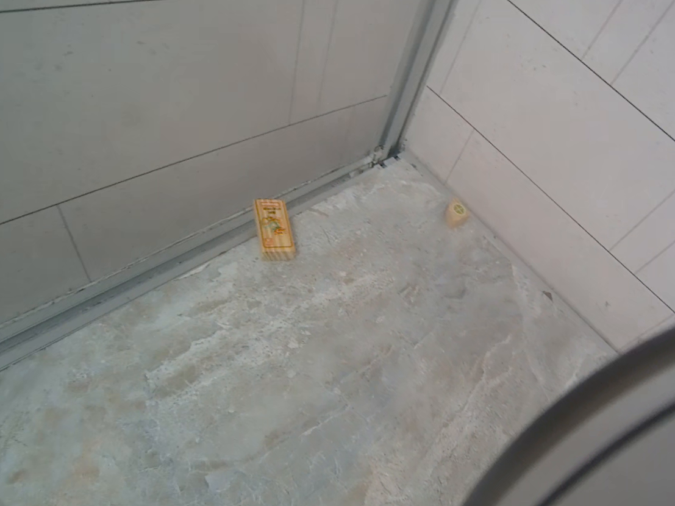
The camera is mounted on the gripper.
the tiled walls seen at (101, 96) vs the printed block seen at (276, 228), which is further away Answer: the printed block
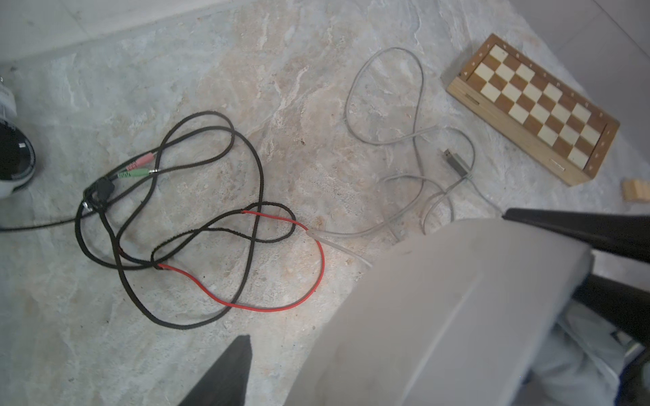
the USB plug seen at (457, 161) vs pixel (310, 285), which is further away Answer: the USB plug seen at (457, 161)
